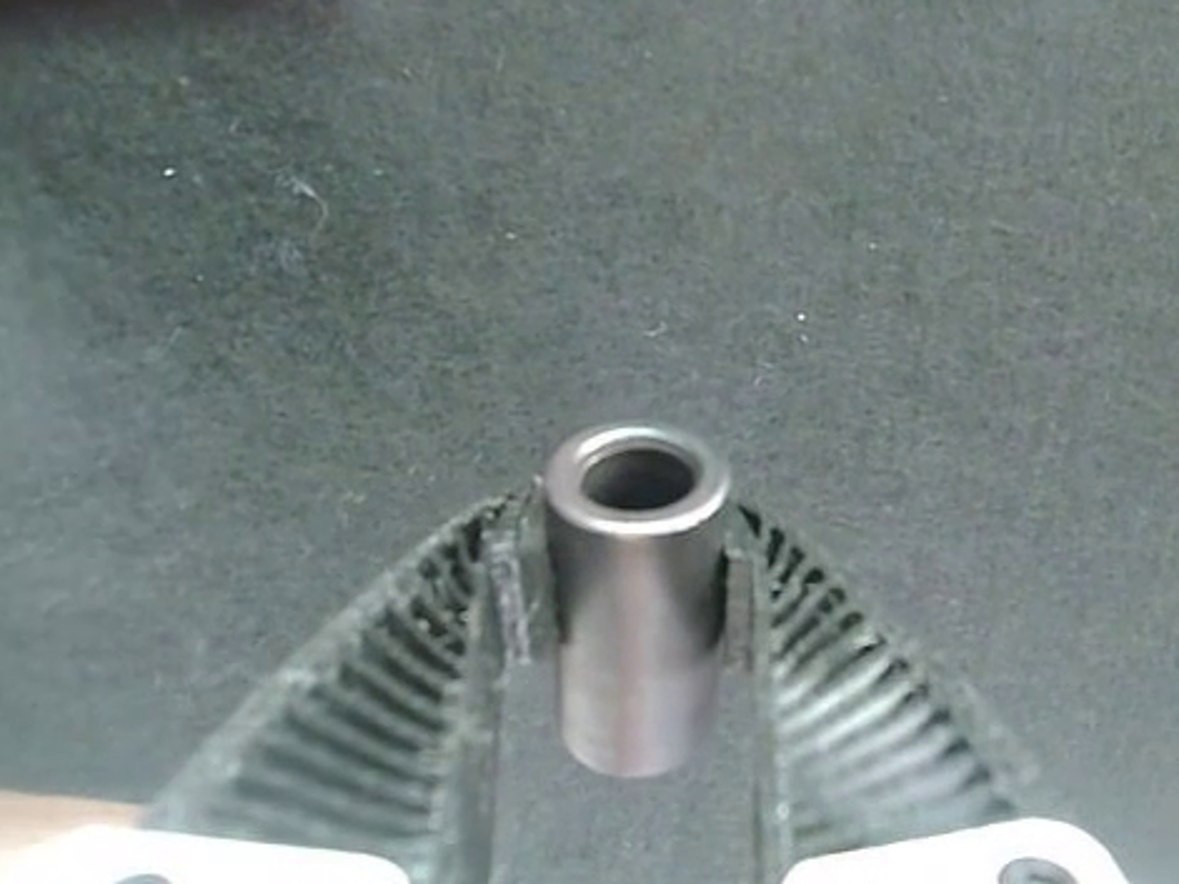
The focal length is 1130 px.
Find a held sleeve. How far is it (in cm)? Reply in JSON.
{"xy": [637, 627], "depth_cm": 12.1}
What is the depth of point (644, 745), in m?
0.131
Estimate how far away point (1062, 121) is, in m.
0.236
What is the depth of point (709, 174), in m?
0.212
